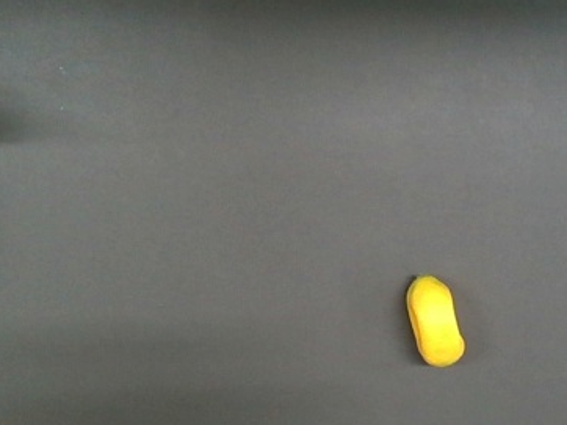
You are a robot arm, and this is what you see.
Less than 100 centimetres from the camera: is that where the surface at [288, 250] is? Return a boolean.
True
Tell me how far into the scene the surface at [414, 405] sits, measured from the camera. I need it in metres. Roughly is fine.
0.57 metres
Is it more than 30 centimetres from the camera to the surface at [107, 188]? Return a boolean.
True
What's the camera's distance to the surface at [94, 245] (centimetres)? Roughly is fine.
59 centimetres
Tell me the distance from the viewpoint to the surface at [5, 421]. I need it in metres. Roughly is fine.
0.61 metres
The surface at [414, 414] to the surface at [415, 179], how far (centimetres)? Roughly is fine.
23 centimetres
